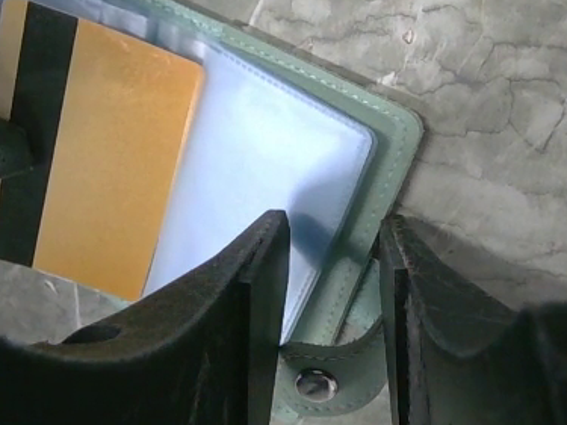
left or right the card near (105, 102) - left
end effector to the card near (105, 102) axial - 3 cm
